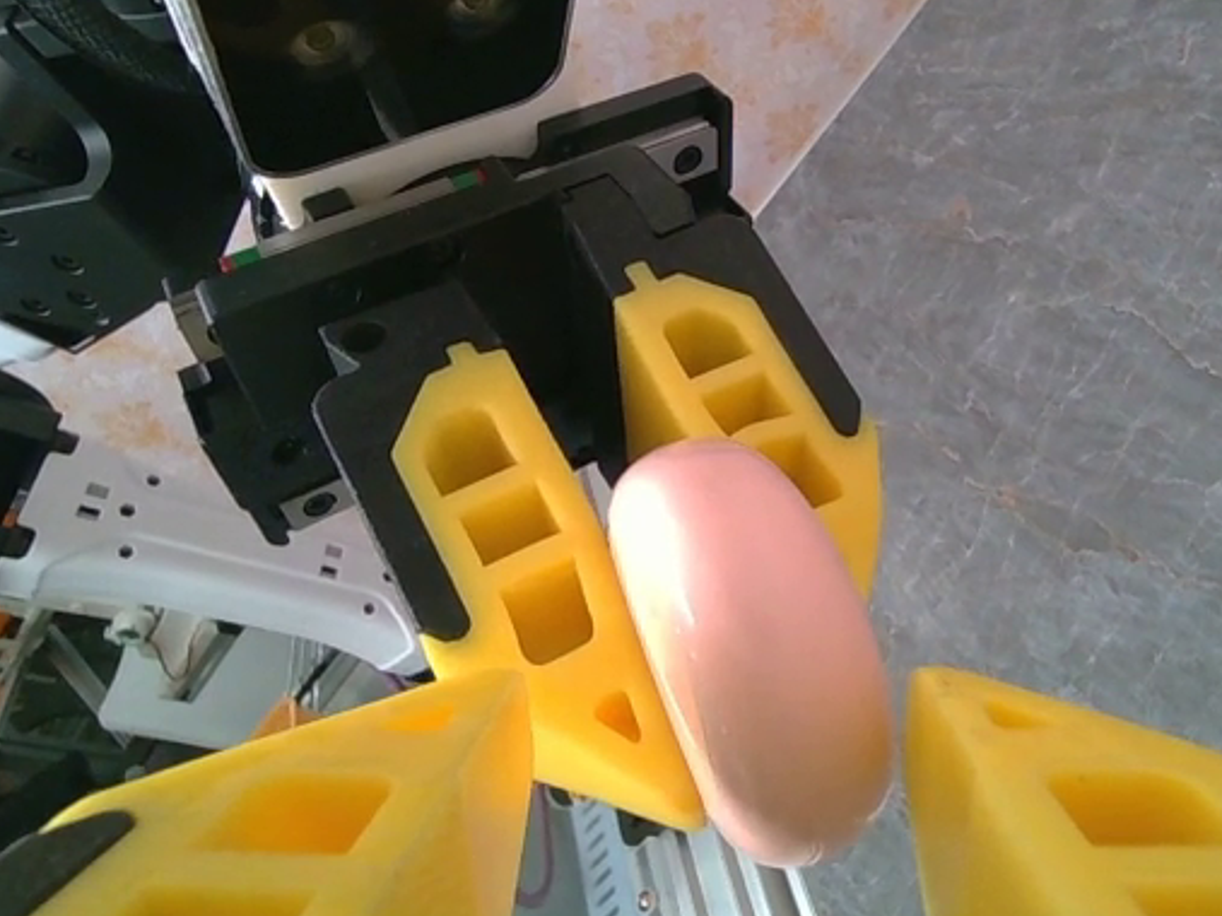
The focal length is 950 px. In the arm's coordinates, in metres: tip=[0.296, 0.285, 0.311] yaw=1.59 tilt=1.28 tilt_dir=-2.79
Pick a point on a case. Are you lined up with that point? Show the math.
Case: at (753, 642)
Going straight down, the gripper lands at: (746, 719)
Gap right in the picture ≈ 0.004 m
Gap up in the picture ≈ 0.006 m
Picture right, in the arm's axes = (cos(yaw), sin(yaw)) = (cos(1.59), sin(1.59)) = (-0.019, 1.000)
Picture up, in the arm's axes = (-sin(yaw), cos(yaw)) = (-1.000, -0.019)
Move = gap right · picture right + gap up · picture up = 0.004 · (-0.019, 1.000) + 0.006 · (-1.000, -0.019) = (-0.006, 0.004) m
New position = tip + move = (0.296, 0.285) + (-0.006, 0.004) = (0.290, 0.289) m
Distance to move = √((-0.006)² + 0.004²) = 0.007 m
Lined up (within 0.02 m)? 0.007 < 0.02, so yes
